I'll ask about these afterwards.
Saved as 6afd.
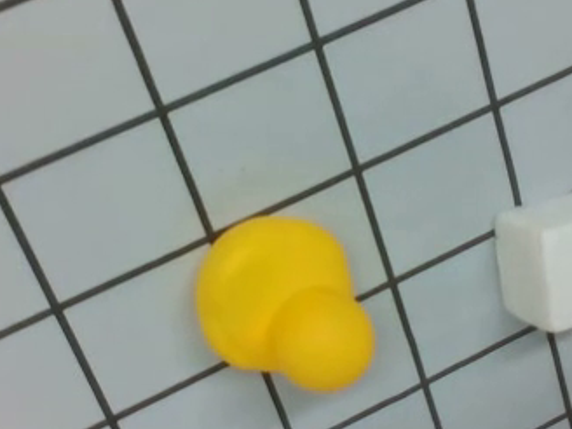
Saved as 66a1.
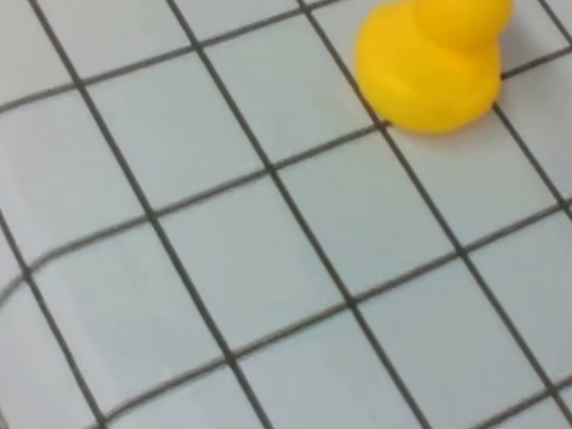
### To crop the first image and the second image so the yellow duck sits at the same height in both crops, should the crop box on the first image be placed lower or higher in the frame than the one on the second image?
Lower

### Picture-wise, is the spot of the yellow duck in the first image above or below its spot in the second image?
Below

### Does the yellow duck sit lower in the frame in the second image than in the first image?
No

